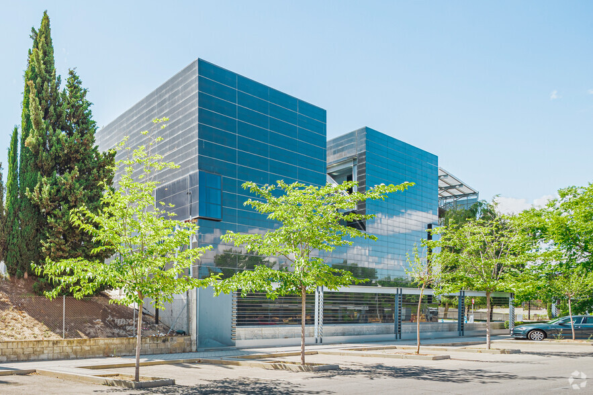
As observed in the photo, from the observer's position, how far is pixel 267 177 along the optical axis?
29531 mm

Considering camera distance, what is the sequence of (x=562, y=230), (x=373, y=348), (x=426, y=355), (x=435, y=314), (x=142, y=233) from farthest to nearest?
(x=435, y=314), (x=562, y=230), (x=373, y=348), (x=426, y=355), (x=142, y=233)

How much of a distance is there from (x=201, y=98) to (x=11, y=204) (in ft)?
34.0

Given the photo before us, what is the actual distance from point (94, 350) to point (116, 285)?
286 inches

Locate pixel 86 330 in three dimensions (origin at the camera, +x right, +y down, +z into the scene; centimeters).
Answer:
(-788, 497, 1934)

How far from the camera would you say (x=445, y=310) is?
42188mm

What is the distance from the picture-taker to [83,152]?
2202 cm

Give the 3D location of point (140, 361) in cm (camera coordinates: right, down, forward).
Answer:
(-523, 549, 1733)

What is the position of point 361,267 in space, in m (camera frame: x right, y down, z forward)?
(4.88, 5.21, 38.69)

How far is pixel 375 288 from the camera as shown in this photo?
1213 inches

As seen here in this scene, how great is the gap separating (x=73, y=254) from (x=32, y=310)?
285 cm

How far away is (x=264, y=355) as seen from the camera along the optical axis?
1991 centimetres

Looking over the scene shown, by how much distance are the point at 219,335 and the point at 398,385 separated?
12.0 m

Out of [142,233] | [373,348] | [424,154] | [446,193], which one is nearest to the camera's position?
[142,233]

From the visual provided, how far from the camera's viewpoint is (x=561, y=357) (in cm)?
2011

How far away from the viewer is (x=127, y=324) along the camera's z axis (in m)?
21.5

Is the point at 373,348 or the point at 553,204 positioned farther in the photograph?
the point at 553,204

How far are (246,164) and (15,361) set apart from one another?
601 inches

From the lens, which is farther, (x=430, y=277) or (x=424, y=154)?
(x=424, y=154)

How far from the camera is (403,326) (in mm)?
32750

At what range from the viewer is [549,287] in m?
31.0

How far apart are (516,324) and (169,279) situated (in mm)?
39624
